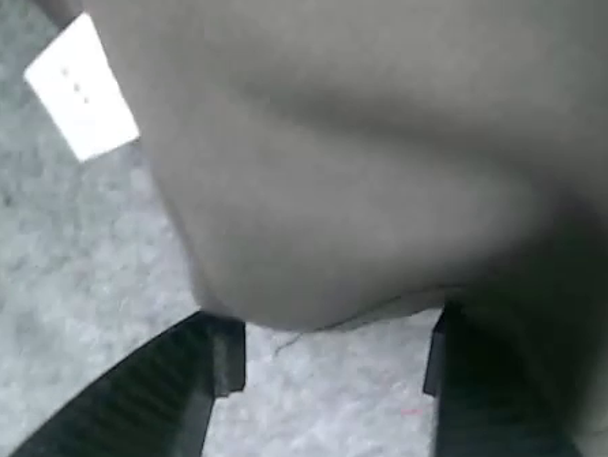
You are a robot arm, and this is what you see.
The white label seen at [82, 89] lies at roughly 12.4 centimetres from the camera.
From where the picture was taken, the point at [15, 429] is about 17.4 centimetres away.
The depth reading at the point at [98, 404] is 9.7 centimetres.
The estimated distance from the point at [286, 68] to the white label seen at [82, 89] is 4.3 centimetres.
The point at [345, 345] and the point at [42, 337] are 7.8 centimetres apart.
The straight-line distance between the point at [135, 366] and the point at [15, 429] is 9.1 centimetres.
